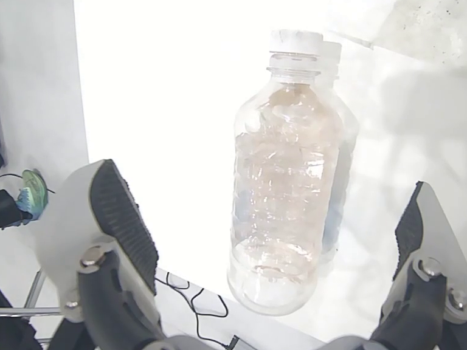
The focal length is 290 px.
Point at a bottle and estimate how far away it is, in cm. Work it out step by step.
Pixel: (288, 130)
Endpoints: (265, 313), (300, 31)
Size in pixels = sqrt((300 - 265)^2 + (313 - 31)^2) = 284 px
Physical size: about 17.3 cm
Distance = focal length * physical size / size in pixels = 290 * 17.3 / 284 = 17.7 cm
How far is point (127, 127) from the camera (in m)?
0.275
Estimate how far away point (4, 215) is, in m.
1.333
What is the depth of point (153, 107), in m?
0.256
